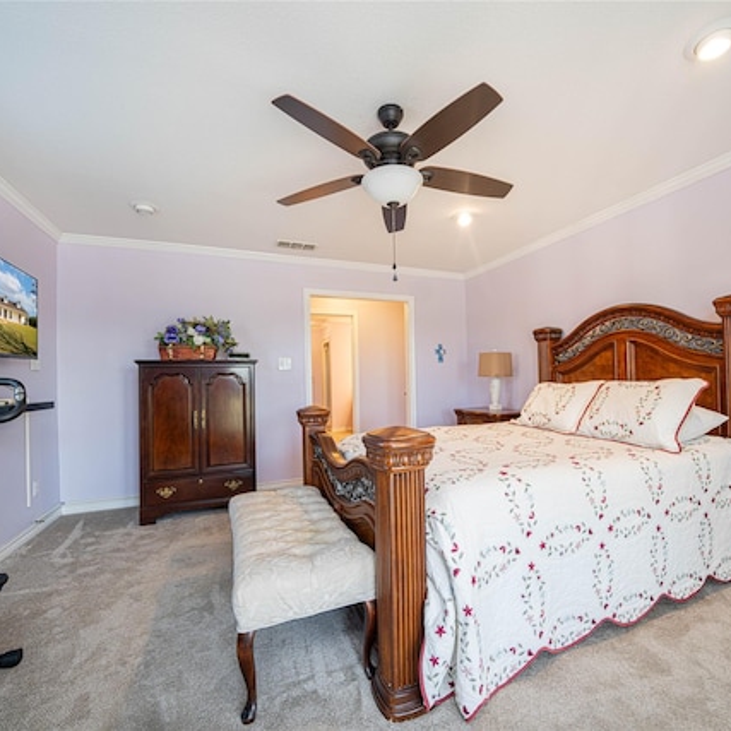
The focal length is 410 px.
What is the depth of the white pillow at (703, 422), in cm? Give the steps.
Endpoints: (679, 439), (727, 416)
Physical size ≈ 30.2 cm
Size in pixels = √((727 − 679)² + (439 − 416)²) = 53 px
Distance = focal length × physical size ÷ size in pixels = 410 × 30.2 ÷ 53 = 233.6 cm
